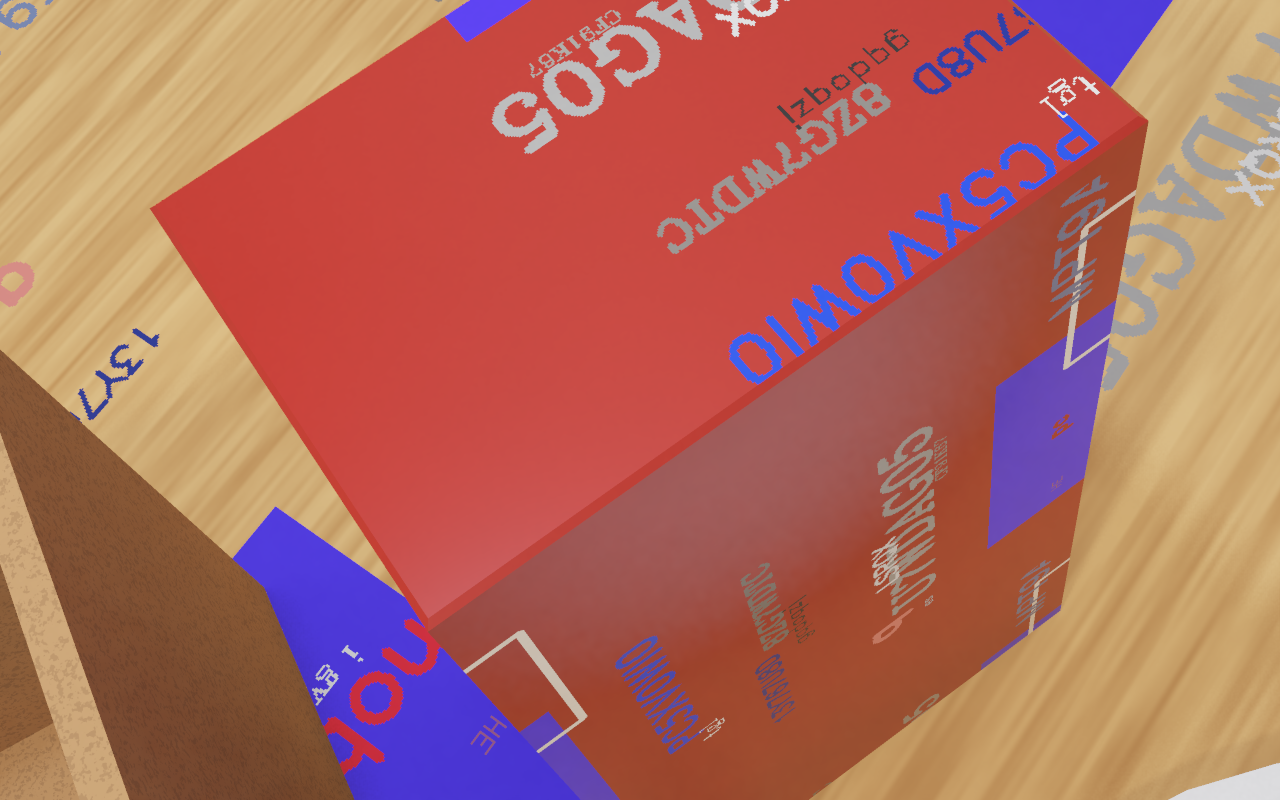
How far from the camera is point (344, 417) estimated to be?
0.171 m

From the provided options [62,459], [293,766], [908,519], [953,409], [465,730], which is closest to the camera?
[953,409]

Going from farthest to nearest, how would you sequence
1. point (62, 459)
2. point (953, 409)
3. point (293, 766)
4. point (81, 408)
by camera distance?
1. point (81, 408)
2. point (293, 766)
3. point (62, 459)
4. point (953, 409)

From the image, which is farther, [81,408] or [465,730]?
[81,408]

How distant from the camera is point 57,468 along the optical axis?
9.61 inches

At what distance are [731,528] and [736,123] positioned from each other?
4.6cm

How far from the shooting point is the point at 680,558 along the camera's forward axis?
18.3 cm

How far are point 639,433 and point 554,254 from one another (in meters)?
0.024

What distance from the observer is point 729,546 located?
189mm

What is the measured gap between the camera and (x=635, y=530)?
170mm

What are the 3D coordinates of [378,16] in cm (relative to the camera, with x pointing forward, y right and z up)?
(40.8, -6.6, 9.7)

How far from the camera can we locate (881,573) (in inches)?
9.04

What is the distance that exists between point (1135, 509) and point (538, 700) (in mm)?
170

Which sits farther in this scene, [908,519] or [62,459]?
[62,459]

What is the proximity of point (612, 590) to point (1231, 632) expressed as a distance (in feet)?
0.563

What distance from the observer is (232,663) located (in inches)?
11.16

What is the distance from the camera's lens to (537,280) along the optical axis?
0.174 meters

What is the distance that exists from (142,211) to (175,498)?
0.079 m

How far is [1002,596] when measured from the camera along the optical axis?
27.8 cm

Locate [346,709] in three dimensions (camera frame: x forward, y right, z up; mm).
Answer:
(328, -59, -63)

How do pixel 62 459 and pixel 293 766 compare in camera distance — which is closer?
pixel 62 459

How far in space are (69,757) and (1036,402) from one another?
132 millimetres

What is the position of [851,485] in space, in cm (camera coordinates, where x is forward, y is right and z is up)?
(19.8, 2.6, -1.0)
